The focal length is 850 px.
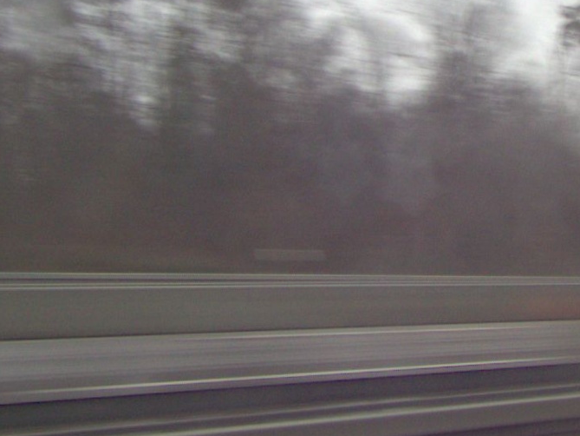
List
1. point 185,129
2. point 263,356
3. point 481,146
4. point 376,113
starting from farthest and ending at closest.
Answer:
point 376,113, point 185,129, point 481,146, point 263,356

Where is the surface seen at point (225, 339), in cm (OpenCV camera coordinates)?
(-26, 48, 362)

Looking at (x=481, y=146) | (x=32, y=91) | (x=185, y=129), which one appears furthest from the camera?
(x=185, y=129)

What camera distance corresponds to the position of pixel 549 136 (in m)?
35.7

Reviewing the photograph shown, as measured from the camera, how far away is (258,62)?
42901mm

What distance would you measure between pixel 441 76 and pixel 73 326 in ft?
175

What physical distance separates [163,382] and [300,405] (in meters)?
0.63

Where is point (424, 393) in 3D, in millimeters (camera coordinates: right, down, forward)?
(669, 827, 4156)

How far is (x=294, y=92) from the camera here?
40.7m

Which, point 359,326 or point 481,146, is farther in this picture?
point 481,146

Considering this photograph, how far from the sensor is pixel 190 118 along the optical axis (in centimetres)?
5123

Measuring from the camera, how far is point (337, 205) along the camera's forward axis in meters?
33.1

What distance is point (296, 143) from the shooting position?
4520 centimetres

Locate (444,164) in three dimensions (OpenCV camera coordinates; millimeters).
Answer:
(6158, -2044, 33377)

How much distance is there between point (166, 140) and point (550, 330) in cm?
4786

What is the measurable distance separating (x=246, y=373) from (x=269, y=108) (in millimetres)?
39712

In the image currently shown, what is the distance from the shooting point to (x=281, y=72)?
43108mm

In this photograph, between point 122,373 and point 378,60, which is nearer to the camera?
point 122,373

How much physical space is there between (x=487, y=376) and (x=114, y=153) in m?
43.1

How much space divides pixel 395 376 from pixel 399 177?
33091 mm

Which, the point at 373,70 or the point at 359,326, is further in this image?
the point at 373,70

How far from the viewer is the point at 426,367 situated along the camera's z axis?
4587mm

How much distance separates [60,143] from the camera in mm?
40215
